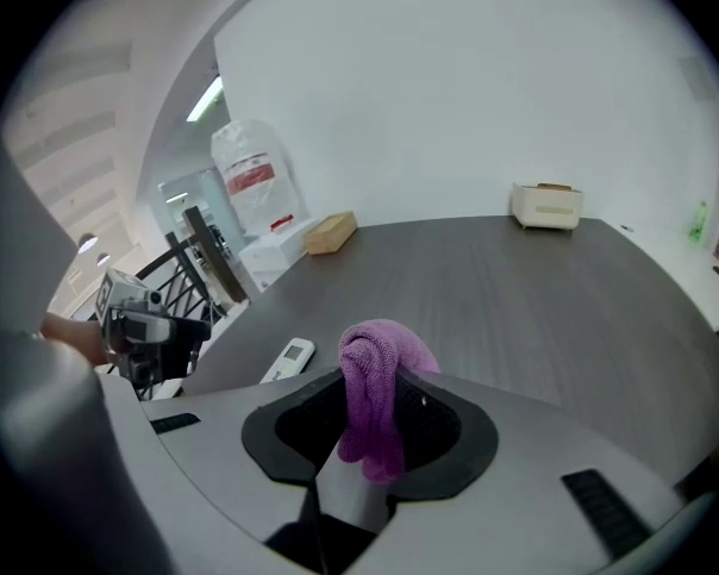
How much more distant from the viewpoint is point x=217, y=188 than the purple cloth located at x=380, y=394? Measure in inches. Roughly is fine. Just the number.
119
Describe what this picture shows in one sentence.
A gripper holds a purple cloth over a dark tabletop, with a white remote-like device, a cream toaster-like appliance and a brown box also on the table.
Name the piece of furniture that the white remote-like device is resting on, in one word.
Table
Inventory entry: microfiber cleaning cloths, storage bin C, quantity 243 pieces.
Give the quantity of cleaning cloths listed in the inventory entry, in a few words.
243 pieces
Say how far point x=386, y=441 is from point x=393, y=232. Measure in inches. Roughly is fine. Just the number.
25
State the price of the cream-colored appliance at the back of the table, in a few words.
Can't tell from the photo.
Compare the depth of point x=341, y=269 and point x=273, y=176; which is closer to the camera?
point x=341, y=269
